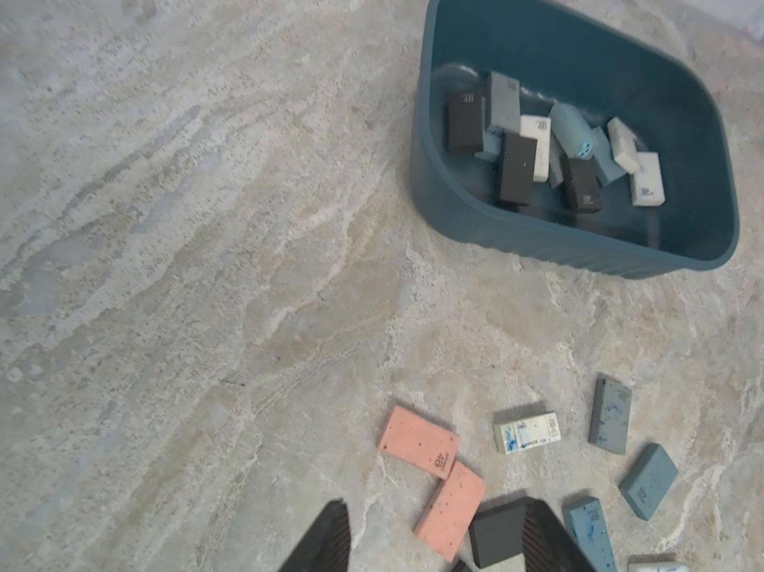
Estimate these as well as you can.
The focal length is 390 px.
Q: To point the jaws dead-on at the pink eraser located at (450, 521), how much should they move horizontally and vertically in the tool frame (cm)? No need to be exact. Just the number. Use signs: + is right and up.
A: [1, -12]
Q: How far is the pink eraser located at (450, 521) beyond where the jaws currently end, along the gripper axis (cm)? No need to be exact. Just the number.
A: 8
